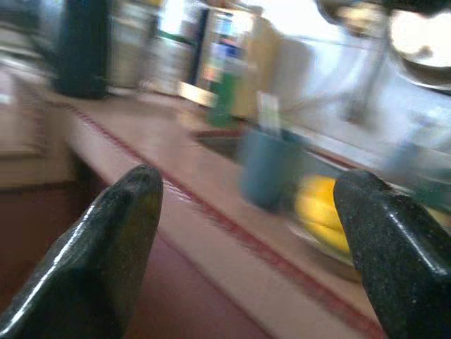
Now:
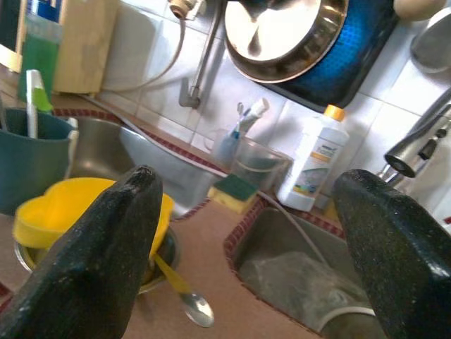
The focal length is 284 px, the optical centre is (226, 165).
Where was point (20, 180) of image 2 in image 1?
[274, 173]
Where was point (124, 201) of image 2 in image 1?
on the gripper
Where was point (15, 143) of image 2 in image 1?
[277, 142]
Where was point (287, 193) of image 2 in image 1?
out of view
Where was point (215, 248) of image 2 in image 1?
hidden
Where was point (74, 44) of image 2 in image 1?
[246, 76]
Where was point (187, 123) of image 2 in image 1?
[347, 137]
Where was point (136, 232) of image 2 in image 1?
on the gripper
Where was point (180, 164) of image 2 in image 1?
hidden
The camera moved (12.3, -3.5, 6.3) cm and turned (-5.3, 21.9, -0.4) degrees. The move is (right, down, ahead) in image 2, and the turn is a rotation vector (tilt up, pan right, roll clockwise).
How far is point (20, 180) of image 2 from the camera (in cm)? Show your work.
Same point in image 1: (274, 173)
Lens distortion: small
With the camera's turn undone = (274, 173) rotated by (5.3, -21.9, 0.4) degrees = (164, 146)
Disparity in x = 164 - 20 = 144 px
Pixels from centre = 164 - 226 = -62 px
Depth = (focal length * move right - pixels from centre * move ahead) / disparity = (284 * 12.3 - (-62) * 6.3) / 144 = (3493.2 - (-390.6)) / 144 = 3883.8 / 144 = 27.0 cm
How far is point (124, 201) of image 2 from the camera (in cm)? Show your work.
Same point in image 1: it moves with the camera, so can't triangulate
Depth by eye ~ 7.0 cm
